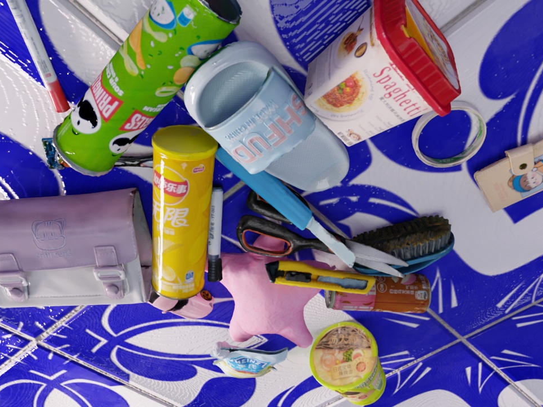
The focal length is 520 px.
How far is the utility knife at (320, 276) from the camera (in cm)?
68.0
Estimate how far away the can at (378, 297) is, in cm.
75.7
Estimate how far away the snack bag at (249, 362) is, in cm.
80.1
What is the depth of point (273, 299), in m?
0.68
